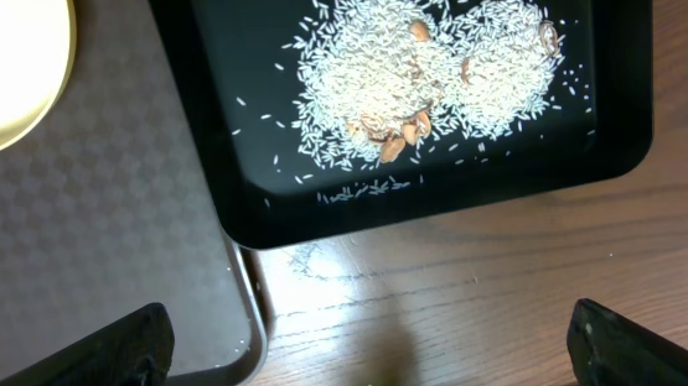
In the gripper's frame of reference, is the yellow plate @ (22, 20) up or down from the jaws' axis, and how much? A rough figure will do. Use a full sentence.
The up/down move of the end effector in its own frame that lines it up with the yellow plate is 64mm up.
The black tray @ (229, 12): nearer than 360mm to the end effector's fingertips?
Yep
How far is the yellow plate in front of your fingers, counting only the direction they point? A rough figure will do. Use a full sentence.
Along where the gripper points, the separation between its tips and the yellow plate is 191mm.
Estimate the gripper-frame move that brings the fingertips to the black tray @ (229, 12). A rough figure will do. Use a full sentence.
In the tool frame, the offset from the fingertips to the black tray @ (229, 12) is 84mm to the left, 68mm up and 201mm forward.
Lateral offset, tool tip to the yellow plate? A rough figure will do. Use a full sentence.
Seen from the wrist camera, the yellow plate is offset from the fingertips by 208mm to the left.
